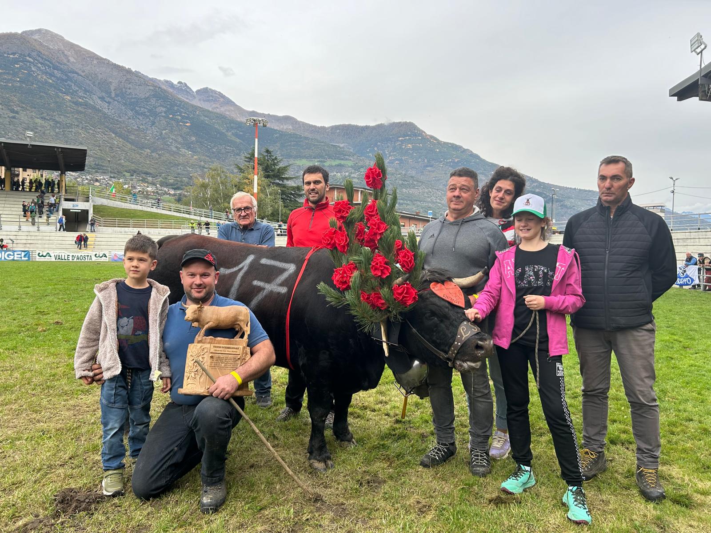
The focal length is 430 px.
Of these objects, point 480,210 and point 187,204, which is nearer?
point 480,210

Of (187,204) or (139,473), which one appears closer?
(139,473)

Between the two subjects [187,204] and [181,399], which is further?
[187,204]

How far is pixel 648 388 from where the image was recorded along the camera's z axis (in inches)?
134

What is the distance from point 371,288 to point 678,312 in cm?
1306

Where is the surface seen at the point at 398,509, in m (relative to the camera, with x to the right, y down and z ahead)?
(0.32, 1.80, 3.18)

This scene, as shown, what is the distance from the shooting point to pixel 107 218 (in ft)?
148

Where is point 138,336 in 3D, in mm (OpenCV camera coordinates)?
(-1718, 559, 3408)

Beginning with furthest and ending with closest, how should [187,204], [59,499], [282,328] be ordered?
[187,204] > [282,328] > [59,499]

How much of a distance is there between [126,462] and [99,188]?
85845 mm

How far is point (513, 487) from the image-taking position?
3355 mm

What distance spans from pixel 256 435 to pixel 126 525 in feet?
5.14

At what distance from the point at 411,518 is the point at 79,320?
904 centimetres

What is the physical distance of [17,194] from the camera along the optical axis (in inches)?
1651

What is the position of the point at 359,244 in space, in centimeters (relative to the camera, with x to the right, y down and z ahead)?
(4, -18, 358)

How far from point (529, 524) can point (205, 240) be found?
13.4 ft

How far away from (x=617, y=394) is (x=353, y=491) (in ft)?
13.5

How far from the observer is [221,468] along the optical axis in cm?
325

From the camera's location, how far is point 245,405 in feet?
17.4

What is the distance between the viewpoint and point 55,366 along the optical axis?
6.25m

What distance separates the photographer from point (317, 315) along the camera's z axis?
150 inches

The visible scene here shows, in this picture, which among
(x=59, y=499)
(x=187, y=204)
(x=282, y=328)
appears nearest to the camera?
(x=59, y=499)

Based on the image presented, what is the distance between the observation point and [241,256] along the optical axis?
462cm
